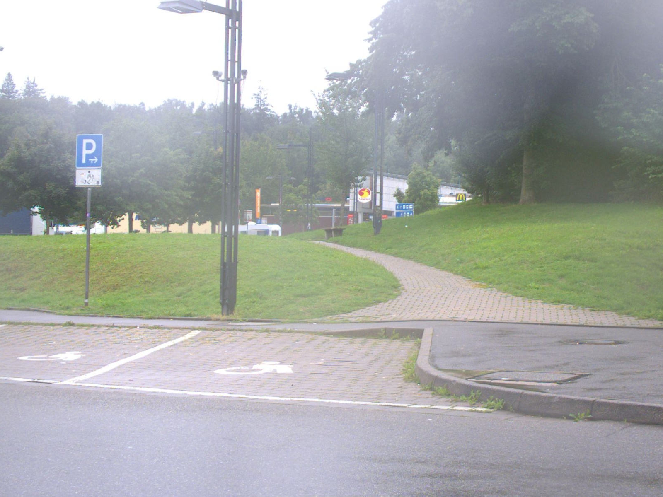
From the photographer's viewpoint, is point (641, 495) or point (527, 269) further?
point (527, 269)

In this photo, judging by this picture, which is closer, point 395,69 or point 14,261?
point 14,261

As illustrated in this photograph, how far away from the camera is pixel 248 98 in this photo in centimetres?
2329

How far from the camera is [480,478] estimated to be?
8.66 meters

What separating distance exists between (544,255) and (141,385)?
55.6 ft

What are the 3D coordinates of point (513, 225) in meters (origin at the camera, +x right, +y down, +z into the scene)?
(4.99, -0.62, 38.91)

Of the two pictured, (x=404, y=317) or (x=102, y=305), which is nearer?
(x=404, y=317)

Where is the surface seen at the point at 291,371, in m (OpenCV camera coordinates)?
(-0.44, 1.36, 15.82)

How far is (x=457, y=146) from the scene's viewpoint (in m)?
49.1

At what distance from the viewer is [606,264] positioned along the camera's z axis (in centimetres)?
2833

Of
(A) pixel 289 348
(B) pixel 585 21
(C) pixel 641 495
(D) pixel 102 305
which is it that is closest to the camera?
(C) pixel 641 495

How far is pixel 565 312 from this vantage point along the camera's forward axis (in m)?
21.6

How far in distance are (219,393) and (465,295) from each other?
11627 mm

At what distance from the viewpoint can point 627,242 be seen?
30.2m

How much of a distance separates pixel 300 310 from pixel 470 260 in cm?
1008

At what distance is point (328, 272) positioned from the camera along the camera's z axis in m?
26.8

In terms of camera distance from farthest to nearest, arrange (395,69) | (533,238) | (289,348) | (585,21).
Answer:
(395,69), (585,21), (533,238), (289,348)

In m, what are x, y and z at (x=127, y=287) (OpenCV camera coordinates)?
(-3.99, 0.76, 27.82)

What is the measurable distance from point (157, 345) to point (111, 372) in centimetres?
326

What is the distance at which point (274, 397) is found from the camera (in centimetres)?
1342

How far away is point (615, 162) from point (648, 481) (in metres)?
40.5

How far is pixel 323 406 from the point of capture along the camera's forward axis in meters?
12.6

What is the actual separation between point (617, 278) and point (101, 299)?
384 inches
